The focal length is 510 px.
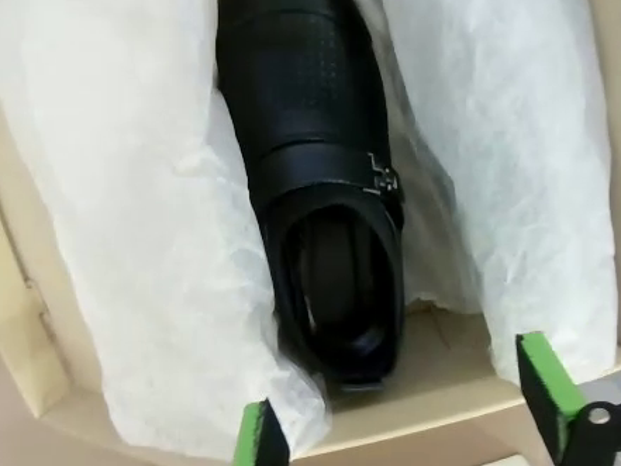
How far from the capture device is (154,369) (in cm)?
26.7

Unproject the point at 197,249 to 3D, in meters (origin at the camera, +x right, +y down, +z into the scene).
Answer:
(-0.049, 0.007, 0.220)

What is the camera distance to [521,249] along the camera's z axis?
0.241m

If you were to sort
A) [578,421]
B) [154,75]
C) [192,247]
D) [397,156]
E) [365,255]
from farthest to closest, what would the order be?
[397,156] → [365,255] → [192,247] → [154,75] → [578,421]

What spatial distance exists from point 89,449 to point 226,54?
37.2 cm

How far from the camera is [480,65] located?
213mm

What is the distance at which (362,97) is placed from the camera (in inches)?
9.82

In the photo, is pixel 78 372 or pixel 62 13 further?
pixel 78 372

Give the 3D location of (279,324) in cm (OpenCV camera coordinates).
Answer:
(-1.6, 4.6, 25.6)

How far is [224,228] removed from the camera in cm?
21.2

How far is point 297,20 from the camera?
0.764 ft

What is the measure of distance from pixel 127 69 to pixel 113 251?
0.093 m

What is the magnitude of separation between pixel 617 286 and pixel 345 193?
17.0 cm

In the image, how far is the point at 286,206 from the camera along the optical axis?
0.755 ft

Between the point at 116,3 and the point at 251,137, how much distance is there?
0.089 metres

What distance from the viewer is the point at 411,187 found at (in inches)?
11.39

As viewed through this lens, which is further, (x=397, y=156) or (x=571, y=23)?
(x=397, y=156)

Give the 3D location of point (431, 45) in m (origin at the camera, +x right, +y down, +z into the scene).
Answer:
(0.055, -0.085, 0.218)

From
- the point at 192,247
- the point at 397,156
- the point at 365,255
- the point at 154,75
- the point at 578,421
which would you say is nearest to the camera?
the point at 578,421

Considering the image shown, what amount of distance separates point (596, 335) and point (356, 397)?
0.144 m

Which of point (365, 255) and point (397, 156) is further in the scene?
point (397, 156)

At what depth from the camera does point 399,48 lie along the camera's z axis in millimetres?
228

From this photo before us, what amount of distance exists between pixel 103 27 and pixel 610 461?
228 millimetres
